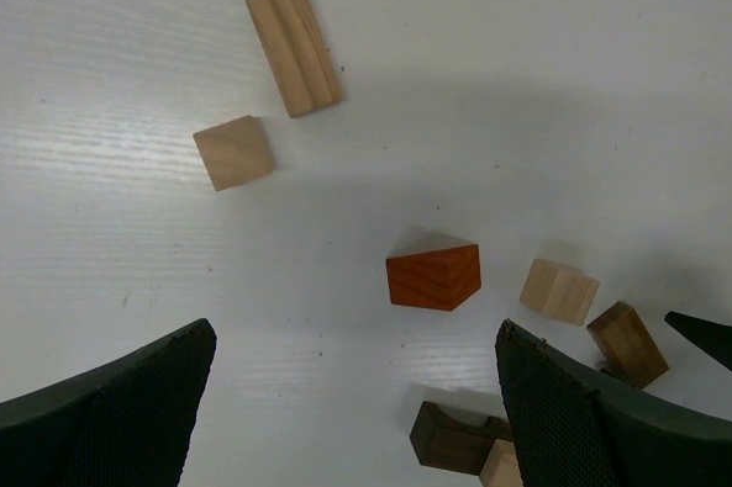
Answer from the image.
[request] If the picture were mirrored top-to-bottom, would the tan bar located at (294, 48) then sit nearer the bottom edge than the orange wedge located at (435, 276)?
[reply] Yes
[request] In a horizontally flipped copy of this image, which side of the orange wedge located at (435, 276) would the tan cube located at (233, 152) be on, left or right?
[reply] Right
[request] Suppose a sheet of paper hides the photo's right half. Would most of the tan cube located at (233, 152) be hidden?
[reply] No
[request] Suppose the tan bar located at (294, 48) and the orange wedge located at (435, 276) trade spots. Would the tan bar located at (294, 48) then be the one farther right in the image?
[reply] Yes
